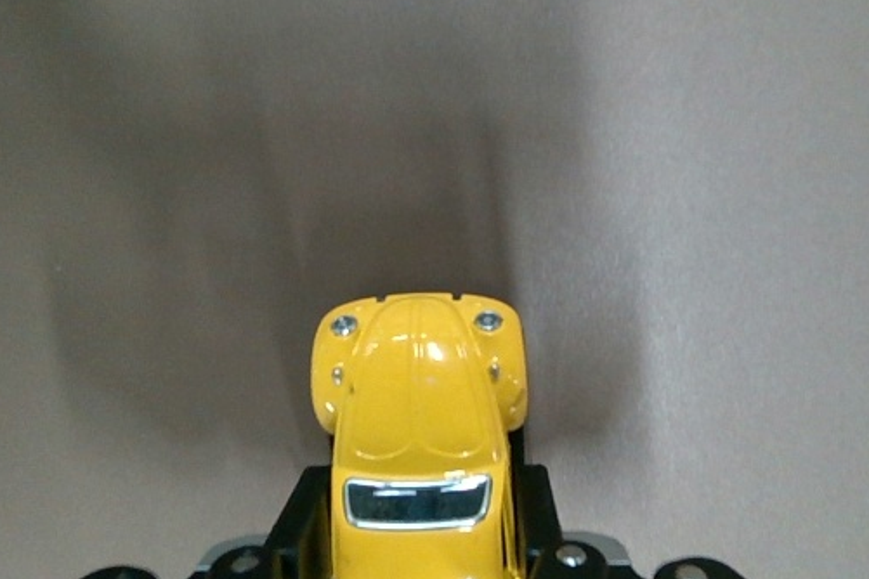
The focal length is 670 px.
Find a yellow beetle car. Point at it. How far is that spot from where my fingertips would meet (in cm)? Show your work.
Where the fingertips would meet: at (426, 496), depth ≈ 16.4 cm
Yellow beetle car: at (418, 371), depth ≈ 12.7 cm
Forward = object depth - fingertip depth = 12.7 - 16.4 = -3.7 cm
Right of the fingertips ≈ 0.1 cm
Down from the fingertips ≈ -3.7 cm
Straight-line distance = sqrt(forward^2 + right^2 + down^2) = sqrt((-3.7)^2 + 0.1^2 + (-3.7)^2) = 5.2 cm
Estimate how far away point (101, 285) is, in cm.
15.6
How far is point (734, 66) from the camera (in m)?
0.148
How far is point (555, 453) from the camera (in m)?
0.160
